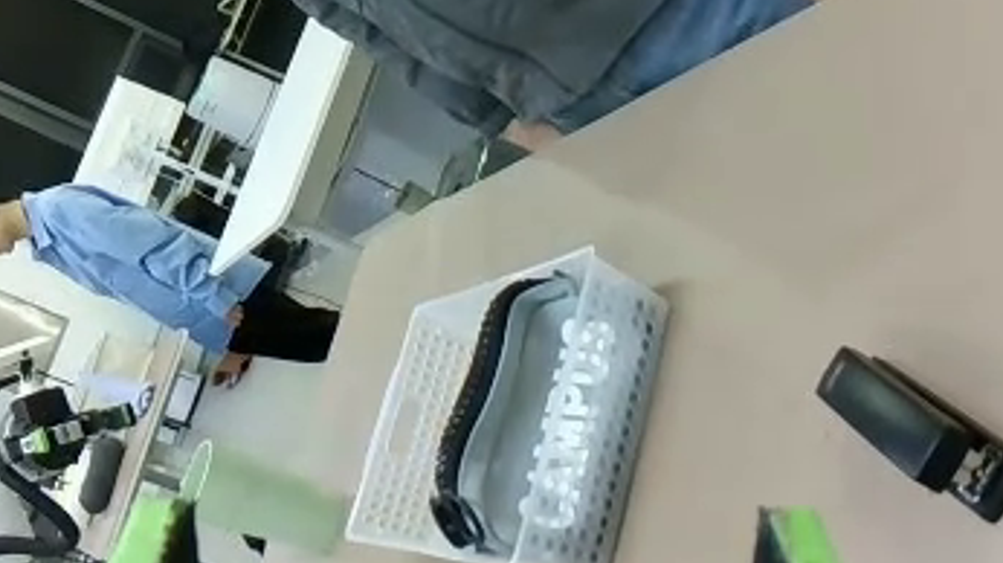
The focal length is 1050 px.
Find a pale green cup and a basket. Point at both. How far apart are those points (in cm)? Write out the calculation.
Pale green cup: pixel (239, 491), depth ≈ 99.4 cm
Basket: pixel (572, 442), depth ≈ 65.3 cm
Gap in the image plane ≈ 30.0 cm
Depth gap = 99.4 - 65.3 = 34.1 cm
Total distance = √(gap in the image plane² + depth gap²) = √(30.0² + 34.1²) = 45.4 cm
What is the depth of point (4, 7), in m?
5.211
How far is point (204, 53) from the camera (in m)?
5.489
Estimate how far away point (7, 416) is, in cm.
110.2
